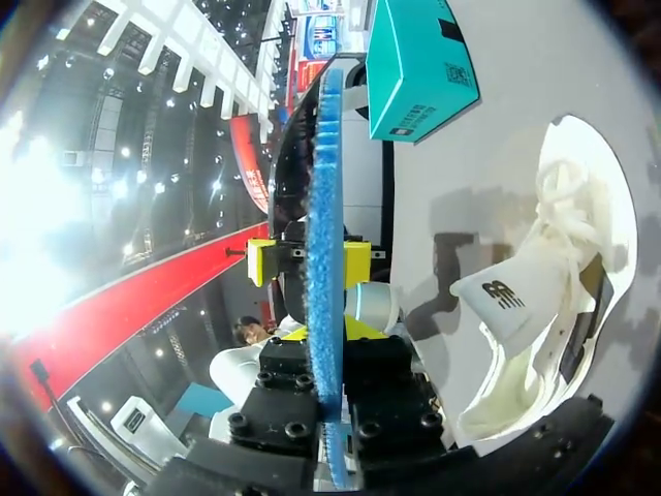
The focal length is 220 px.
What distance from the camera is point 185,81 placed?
3.442 metres

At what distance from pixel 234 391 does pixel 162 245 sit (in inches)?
196.58

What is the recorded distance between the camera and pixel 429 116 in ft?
1.209

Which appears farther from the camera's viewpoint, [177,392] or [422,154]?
[177,392]

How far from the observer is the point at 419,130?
469 mm

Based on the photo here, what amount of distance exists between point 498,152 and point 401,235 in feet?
1.893

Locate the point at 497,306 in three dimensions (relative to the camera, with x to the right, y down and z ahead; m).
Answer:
(0.074, 0.031, 0.076)

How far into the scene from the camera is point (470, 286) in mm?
93

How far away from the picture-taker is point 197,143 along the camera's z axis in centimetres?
439.8

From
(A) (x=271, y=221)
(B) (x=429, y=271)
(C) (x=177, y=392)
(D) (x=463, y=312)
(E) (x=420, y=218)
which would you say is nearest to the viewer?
(D) (x=463, y=312)

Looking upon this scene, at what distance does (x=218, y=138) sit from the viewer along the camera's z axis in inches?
194.63

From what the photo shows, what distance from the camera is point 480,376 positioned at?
245 mm

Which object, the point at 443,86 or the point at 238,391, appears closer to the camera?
the point at 443,86

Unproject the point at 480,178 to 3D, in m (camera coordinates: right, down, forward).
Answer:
(0.240, -0.098, 0.293)

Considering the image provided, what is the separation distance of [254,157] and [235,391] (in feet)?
16.858

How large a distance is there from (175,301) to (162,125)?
4058mm

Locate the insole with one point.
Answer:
[325, 207]

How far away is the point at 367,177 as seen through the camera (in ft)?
8.192
